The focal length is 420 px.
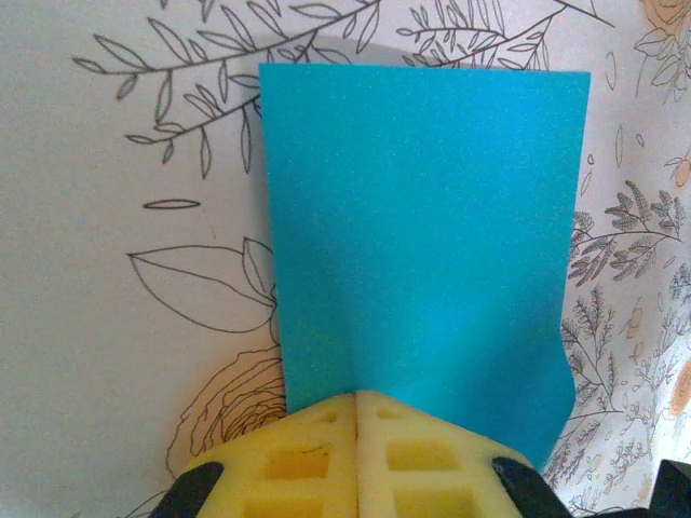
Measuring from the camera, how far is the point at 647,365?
19.5 cm

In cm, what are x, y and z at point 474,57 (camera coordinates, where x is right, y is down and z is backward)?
(2.7, -4.3, -8.9)

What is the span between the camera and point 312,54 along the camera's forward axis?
69 millimetres

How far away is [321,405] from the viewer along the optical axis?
8.4 centimetres

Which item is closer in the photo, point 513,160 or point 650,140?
point 513,160

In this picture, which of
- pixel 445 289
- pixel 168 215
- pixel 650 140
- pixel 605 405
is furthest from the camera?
pixel 605 405

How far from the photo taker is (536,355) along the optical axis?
0.127 meters

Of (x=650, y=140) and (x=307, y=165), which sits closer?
(x=307, y=165)

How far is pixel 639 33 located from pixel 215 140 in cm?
13.0

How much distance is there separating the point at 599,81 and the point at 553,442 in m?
0.123

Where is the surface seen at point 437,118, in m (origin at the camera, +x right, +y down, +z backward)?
(0.017, -0.028, -0.082)

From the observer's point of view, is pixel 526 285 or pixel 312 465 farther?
pixel 526 285

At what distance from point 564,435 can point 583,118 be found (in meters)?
0.120

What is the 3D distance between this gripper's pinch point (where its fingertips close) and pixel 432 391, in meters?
0.021

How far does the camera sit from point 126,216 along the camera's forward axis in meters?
0.060

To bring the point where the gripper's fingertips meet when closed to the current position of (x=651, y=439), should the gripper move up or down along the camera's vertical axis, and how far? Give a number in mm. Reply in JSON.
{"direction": "down", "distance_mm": 64}

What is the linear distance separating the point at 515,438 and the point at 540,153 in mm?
90

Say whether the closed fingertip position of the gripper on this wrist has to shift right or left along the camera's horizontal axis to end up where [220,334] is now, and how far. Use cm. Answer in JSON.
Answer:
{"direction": "left", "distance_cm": 2.4}

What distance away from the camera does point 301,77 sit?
0.221 ft

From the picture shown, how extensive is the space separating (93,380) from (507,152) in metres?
0.092

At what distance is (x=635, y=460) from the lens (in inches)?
8.67

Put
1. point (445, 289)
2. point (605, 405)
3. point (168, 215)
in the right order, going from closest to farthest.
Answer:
1. point (168, 215)
2. point (445, 289)
3. point (605, 405)

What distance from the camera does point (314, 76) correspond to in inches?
2.69

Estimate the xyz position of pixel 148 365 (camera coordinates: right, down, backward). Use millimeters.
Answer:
(-32, 17, -67)

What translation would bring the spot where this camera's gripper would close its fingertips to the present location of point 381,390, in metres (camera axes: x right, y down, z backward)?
(0.006, -0.005, -0.001)

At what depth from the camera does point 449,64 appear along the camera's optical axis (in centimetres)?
8.6

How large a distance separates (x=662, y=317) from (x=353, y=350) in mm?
177
